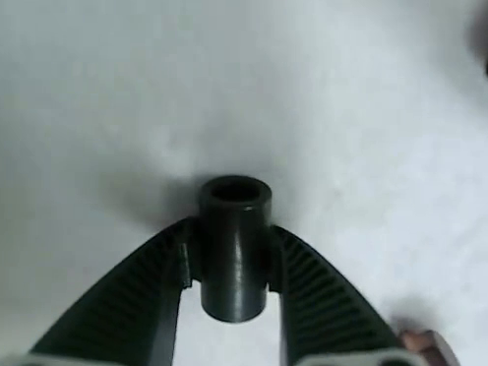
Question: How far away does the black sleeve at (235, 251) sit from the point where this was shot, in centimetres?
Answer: Somewhere near 12.5 centimetres.

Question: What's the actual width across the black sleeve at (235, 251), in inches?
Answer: Best guess: 0.9 inches.

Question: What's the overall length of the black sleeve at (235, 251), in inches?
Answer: Roughly 1.8 inches.

